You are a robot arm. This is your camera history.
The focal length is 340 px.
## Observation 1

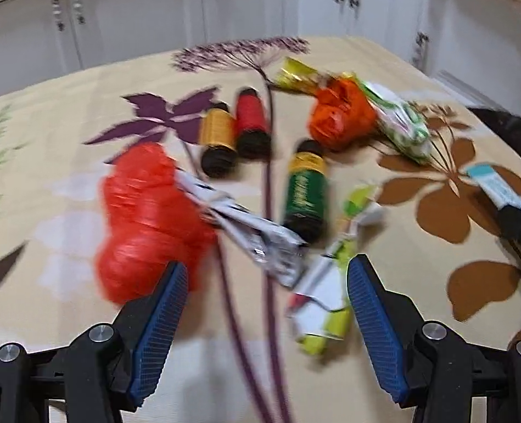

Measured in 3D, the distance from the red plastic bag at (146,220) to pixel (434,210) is 0.159 m.
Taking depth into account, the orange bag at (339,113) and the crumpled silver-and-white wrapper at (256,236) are 0.098 m apart.
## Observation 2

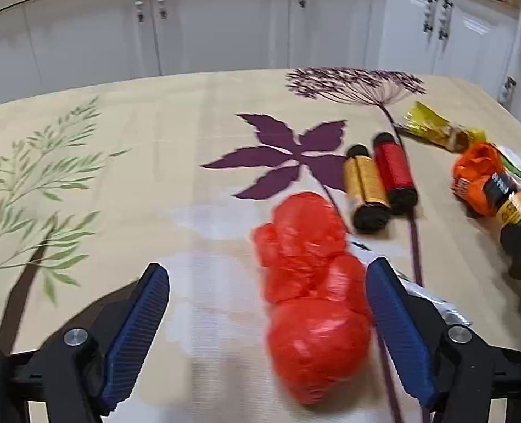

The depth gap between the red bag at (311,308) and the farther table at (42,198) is 0.100 m.
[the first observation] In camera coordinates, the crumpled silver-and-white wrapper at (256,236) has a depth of 0.168 m.
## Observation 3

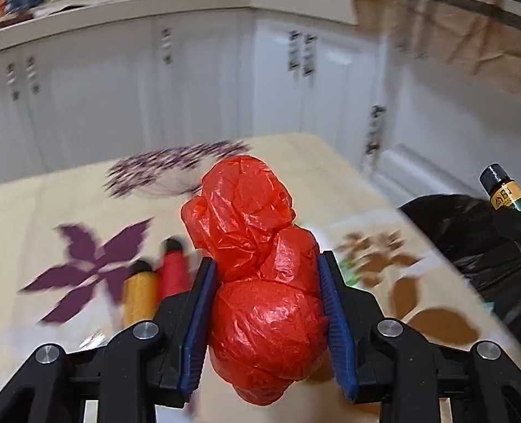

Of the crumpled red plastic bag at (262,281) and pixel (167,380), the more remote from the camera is the crumpled red plastic bag at (262,281).
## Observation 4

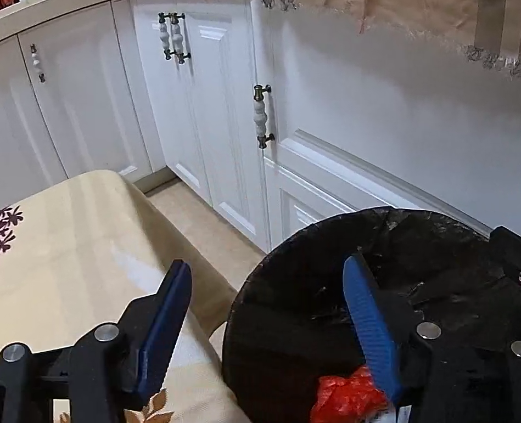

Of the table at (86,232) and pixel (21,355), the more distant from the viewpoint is the table at (86,232).
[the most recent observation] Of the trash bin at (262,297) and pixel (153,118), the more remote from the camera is pixel (153,118).
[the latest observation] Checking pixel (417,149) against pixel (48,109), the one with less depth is pixel (417,149).
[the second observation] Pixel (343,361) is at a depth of 0.107 m.
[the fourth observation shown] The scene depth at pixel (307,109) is 0.480 m.
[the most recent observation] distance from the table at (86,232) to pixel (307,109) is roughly 0.367 m
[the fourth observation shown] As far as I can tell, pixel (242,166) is 0.727 m from the camera.
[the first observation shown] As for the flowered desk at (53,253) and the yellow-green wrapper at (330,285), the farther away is the flowered desk.
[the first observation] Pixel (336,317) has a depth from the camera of 0.125 m.
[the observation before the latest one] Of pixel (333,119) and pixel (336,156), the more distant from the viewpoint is pixel (333,119).
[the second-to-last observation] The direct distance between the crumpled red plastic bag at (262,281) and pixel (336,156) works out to 0.300 m.
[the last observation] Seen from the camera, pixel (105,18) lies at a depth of 0.775 m.
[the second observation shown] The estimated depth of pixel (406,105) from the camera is 0.311 m.
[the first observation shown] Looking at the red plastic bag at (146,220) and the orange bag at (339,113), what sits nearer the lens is the red plastic bag.
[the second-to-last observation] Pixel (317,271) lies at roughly 0.112 m from the camera.
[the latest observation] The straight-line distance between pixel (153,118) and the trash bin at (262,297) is 0.941 m.
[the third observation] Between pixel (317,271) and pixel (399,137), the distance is 0.638 m.
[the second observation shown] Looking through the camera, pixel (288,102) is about 0.313 m away.
